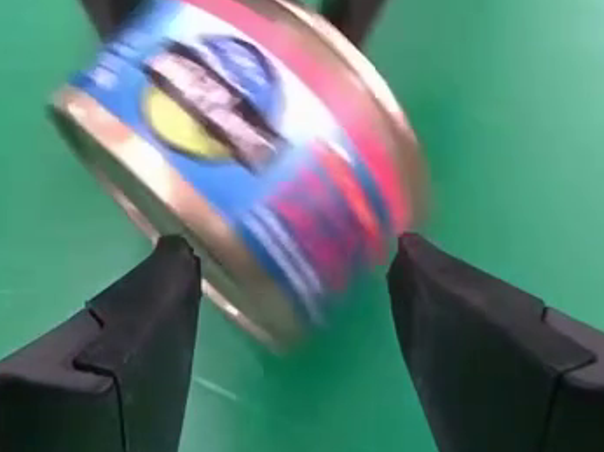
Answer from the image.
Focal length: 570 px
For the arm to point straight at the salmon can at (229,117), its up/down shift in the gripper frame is 28 mm up.
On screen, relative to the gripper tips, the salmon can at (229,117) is higher.
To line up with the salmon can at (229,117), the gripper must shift left.
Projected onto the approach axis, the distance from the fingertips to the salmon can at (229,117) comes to 5 mm.
